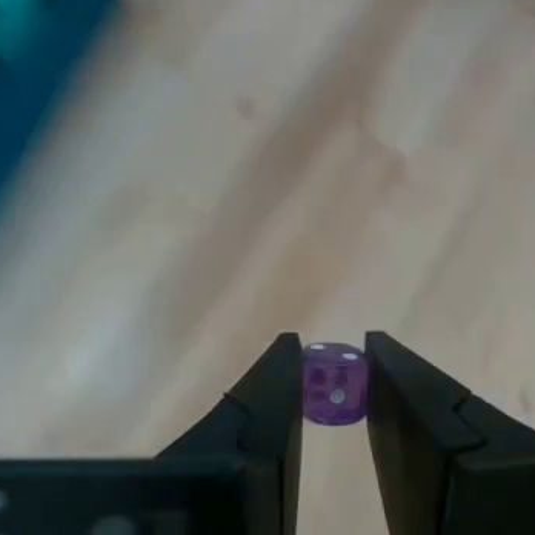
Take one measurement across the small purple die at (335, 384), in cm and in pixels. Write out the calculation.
Actual size ≈ 1.7 cm
Endpoints: (335, 343), (335, 425)
Size in pixels = 425 - 343 = 82 px
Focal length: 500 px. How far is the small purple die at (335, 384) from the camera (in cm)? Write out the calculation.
Depth = focal length * actual size / size in pixels = 500 * 1.7 / 82 = 10.4 cm
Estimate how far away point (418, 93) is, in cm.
31.9
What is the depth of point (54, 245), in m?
0.265
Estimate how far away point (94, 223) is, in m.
0.271
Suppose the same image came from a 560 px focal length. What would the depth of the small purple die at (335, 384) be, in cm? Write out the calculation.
Depth = focal length * actual size / size in pixels = 560 * 1.7 / 82 = 11.6 cm
